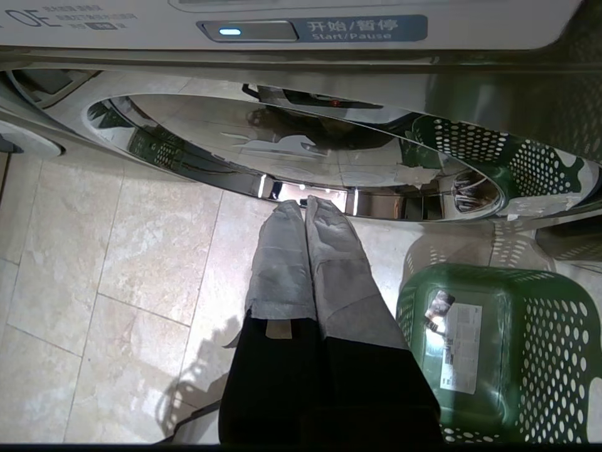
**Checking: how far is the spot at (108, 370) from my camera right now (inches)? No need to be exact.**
46 inches or so.

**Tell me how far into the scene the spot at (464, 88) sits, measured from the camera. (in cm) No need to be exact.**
About 13 centimeters from the camera.

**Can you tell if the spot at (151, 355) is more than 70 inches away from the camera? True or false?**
False.

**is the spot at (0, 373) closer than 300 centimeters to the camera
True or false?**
True.

